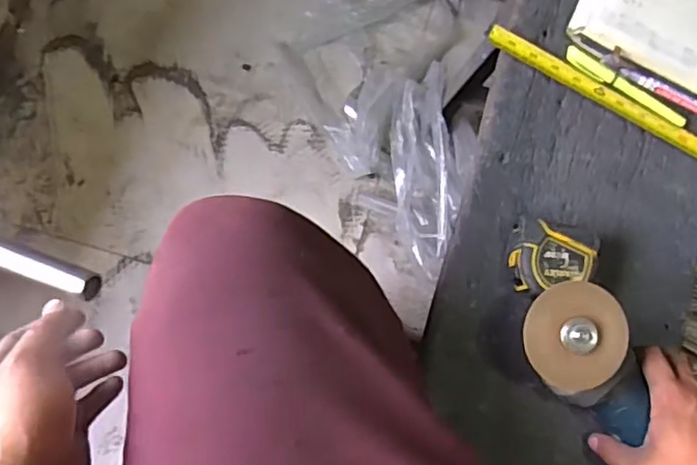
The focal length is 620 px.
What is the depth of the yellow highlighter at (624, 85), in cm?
63.7
